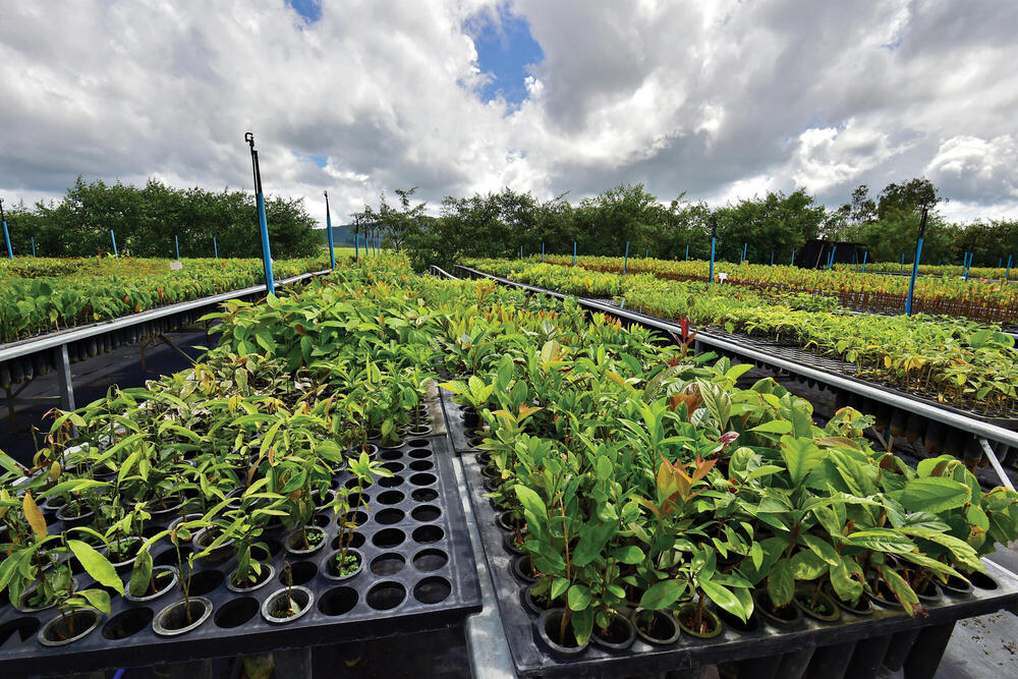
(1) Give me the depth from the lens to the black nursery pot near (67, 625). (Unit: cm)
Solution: 51.9 centimetres
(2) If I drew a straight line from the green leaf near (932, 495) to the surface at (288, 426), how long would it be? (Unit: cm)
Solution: 72.0 centimetres
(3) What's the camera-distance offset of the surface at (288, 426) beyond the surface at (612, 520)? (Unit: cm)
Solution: 15.2 centimetres
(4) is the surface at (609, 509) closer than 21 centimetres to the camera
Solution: nope
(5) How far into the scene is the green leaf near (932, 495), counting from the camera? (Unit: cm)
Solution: 51.5 centimetres
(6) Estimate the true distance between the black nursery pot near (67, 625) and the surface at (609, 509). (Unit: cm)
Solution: 55.7 centimetres
